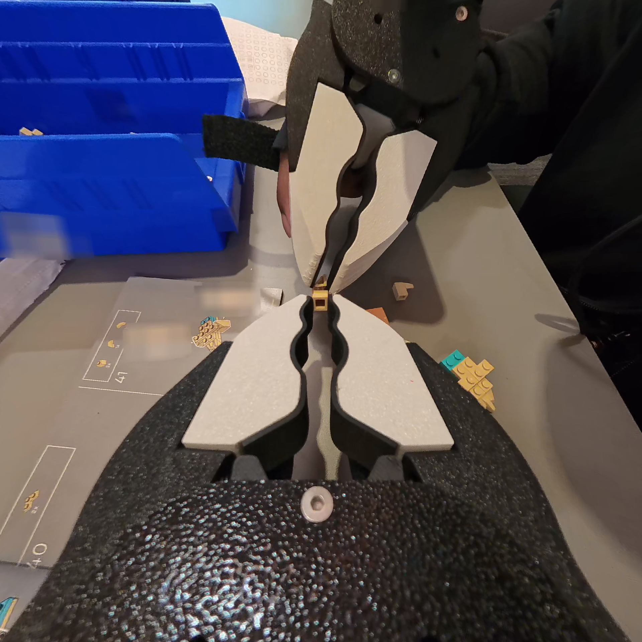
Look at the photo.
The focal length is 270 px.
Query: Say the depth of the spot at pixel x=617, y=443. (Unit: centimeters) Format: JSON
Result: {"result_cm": 17.5}
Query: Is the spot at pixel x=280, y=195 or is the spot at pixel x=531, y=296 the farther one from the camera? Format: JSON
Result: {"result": "spot at pixel x=531, y=296"}
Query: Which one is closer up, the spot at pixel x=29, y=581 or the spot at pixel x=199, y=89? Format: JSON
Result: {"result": "spot at pixel x=29, y=581"}
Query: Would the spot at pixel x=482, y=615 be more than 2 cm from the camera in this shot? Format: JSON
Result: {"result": true}
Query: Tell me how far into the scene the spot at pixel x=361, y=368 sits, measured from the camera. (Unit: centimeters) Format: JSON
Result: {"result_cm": 8.4}
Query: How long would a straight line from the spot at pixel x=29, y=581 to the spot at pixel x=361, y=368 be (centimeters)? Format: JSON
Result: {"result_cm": 17.6}
